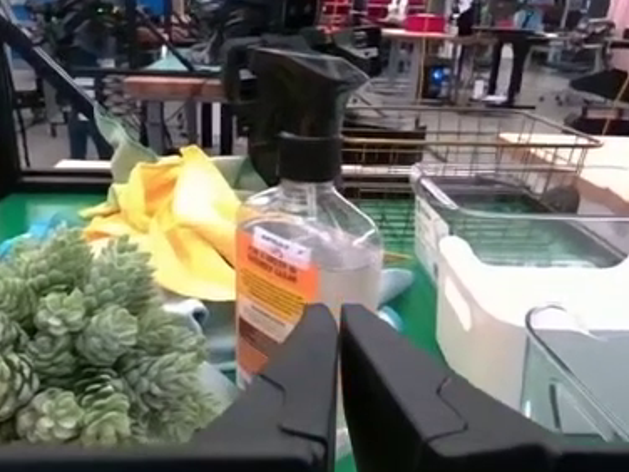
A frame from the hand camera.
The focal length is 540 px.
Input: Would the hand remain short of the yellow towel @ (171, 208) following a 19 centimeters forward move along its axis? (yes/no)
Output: yes
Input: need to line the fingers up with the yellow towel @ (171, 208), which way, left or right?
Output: Left!
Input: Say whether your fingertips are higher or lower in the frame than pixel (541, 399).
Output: Higher
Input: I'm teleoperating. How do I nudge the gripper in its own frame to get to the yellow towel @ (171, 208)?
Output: Left by 11.0 centimeters, down by 8.6 centimeters and forward by 38.2 centimeters
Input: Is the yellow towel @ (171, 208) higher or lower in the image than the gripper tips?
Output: Higher
